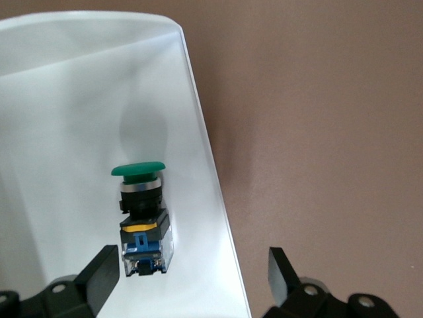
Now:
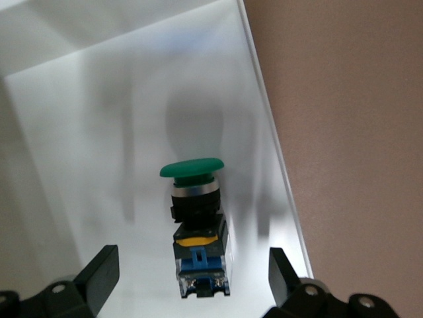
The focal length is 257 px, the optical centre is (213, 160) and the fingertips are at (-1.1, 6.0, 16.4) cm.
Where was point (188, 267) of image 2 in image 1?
[132, 250]
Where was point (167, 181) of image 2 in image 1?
[117, 179]
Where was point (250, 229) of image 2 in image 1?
[189, 221]
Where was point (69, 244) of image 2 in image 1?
[27, 236]
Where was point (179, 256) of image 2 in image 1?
[125, 240]
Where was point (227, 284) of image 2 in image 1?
[164, 264]
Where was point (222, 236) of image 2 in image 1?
[161, 225]
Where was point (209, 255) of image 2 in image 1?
[150, 239]
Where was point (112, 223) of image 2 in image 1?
[68, 215]
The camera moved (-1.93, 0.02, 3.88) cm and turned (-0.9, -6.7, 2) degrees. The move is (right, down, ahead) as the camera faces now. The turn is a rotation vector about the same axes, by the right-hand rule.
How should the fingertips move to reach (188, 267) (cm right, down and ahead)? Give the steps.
Same point in image 1: (132, 250)
Lens distortion: small
With the camera's turn undone = (132, 250) rotated by (0.9, 6.7, -2) degrees = (167, 245)
Disparity in y = 245 - 267 = -22 px
Pixels from centre = 245 - 160 = 85 px
Depth = (focal length * move down - pixels from centre * move ahead) / disparity = (257 * 0.02 - 85 * 3.88) / (-22) = (5.14 - 329.8) / (-22) = -324.66 / (-22) = 14.8 cm
Right of the camera = (x - centre x) * depth / focal length = (188 - 213) * 14.8 / 257 = -1.4 cm
Down from the camera = (y - centre y) * depth / focal length = (267 - 160) * 14.8 / 257 = 6.2 cm
From the fingertips = (right, down, depth) - fingertips = (-1.4, 6.2, 14.8) - (-1.1, 6.0, 16.4) = (-0.3, 0.2, -1.6) cm
Is that point where the fingertips would close? yes
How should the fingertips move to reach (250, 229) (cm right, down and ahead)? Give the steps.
Same point in image 1: (189, 221)
Lens distortion: small
With the camera's turn undone = (189, 221) rotated by (0.9, 6.7, -2) degrees = (221, 217)
Disparity in x = 221 - 250 = -29 px
Pixels from centre = 221 - 213 = 8 px
Depth = (focal length * move right - pixels from centre * move ahead) / disparity = (257 * (-1.93) - 8 * 3.88) / (-29) = (-496.01 - 31.04) / (-29) = -527.05 / (-29) = 18.2 cm
Right of the camera = (x - centre x) * depth / focal length = (250 - 213) * 18.2 / 257 = 2.6 cm
Down from the camera = (y - centre y) * depth / focal length = (229 - 160) * 18.2 / 257 = 4.9 cm
From the fingertips = (right, down, depth) - fingertips = (2.6, 4.9, 18.2) - (-1.1, 6.0, 16.4) = (3.7, -1.1, 1.8) cm
Is that point where the fingertips would close? no
